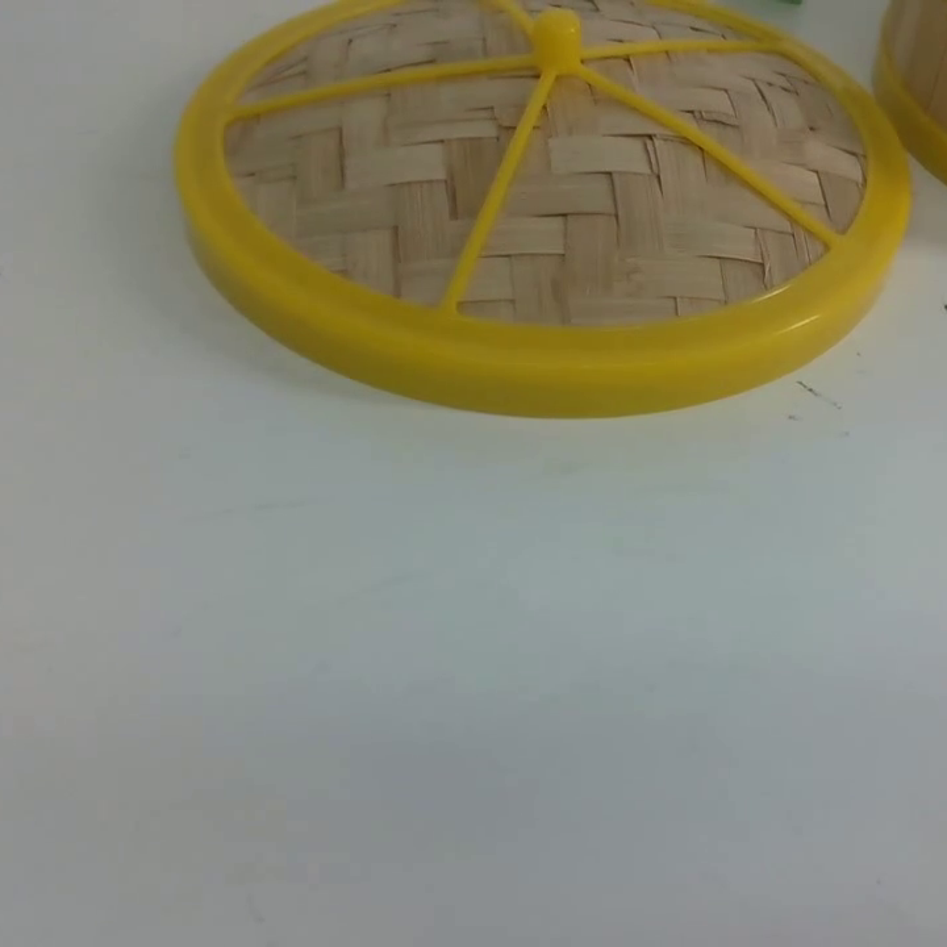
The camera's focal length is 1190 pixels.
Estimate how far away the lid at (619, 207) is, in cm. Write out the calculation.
True size ≈ 20.9 cm
Endpoints: (186, 207), (906, 207)
Size in the image = 906 - 186 = 720 px
Depth = focal length * true size / size in the image = 1190 * 20.9 / 720 = 34.5 cm
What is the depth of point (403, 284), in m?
0.30
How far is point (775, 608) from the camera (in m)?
0.27
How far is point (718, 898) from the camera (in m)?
0.22
